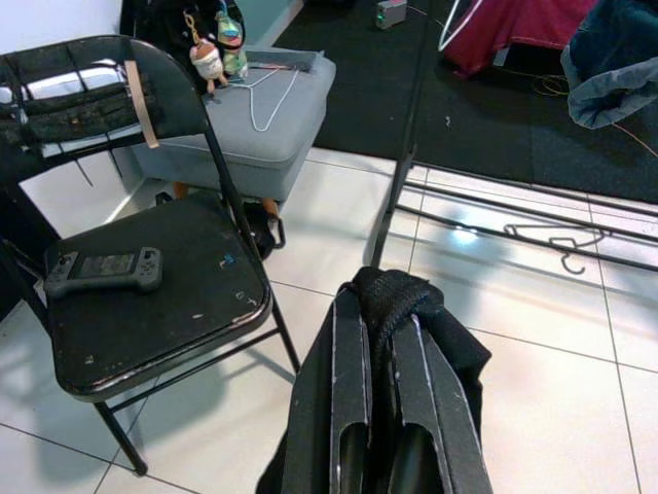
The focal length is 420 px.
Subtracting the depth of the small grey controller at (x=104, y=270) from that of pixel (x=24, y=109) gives -12.8 centimeters.
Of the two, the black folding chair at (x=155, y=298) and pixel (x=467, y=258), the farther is pixel (x=467, y=258).
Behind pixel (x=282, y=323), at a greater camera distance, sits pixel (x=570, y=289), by 23.8 centimeters.
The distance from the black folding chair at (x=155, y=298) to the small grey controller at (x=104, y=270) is 11.1 centimeters.
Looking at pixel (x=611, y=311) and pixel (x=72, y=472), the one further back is pixel (x=611, y=311).
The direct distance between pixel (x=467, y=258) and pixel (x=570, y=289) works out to 28.6 centimeters.
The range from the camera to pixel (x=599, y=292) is 113.7 centimeters.
